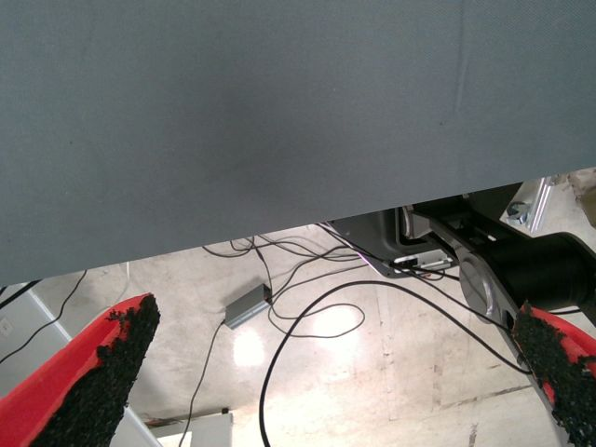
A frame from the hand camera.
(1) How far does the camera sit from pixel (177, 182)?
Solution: 26 cm
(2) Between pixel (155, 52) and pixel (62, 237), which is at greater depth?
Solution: pixel (62, 237)
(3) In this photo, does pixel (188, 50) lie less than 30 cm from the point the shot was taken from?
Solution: yes
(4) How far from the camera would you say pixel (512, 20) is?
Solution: 23 cm
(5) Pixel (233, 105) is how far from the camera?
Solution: 24 cm
